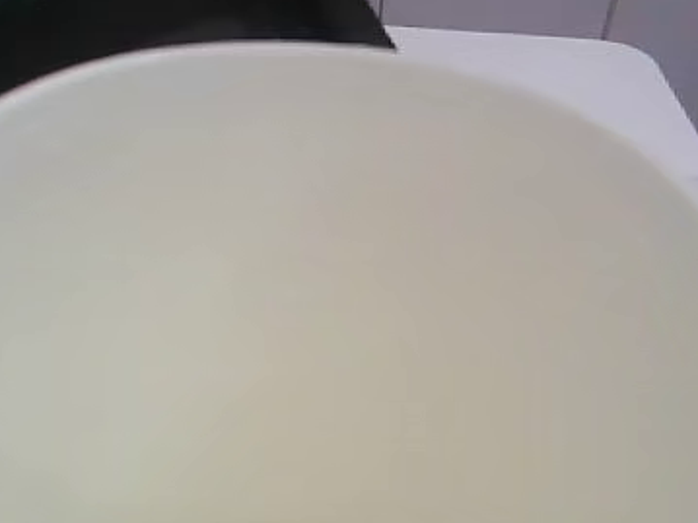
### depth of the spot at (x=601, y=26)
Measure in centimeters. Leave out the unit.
172.6

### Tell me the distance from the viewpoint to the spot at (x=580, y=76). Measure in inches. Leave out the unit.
19.5

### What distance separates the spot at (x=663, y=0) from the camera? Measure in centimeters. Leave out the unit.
172.0

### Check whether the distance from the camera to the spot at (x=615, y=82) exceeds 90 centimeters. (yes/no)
No.

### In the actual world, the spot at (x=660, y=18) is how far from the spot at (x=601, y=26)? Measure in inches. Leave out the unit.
4.0

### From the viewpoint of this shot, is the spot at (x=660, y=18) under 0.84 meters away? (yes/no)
No.

